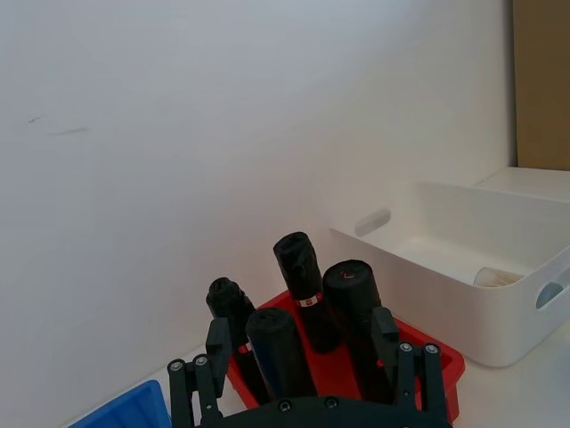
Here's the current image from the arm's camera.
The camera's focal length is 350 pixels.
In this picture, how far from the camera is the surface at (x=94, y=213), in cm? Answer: Estimated at 43.8 cm.
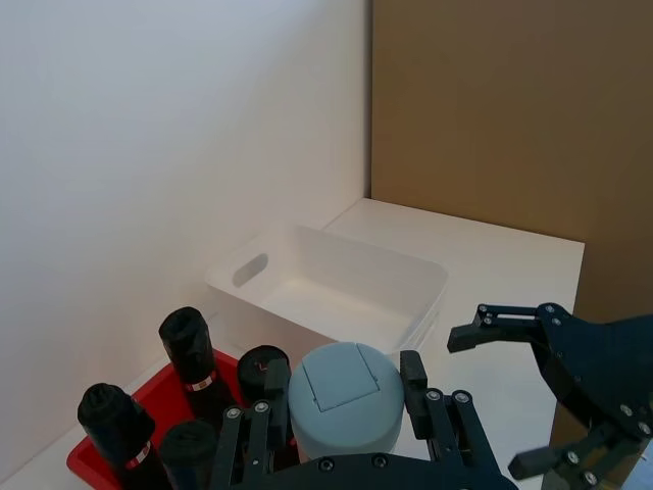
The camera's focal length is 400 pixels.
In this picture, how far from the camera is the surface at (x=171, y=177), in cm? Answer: Estimated at 52.5 cm.
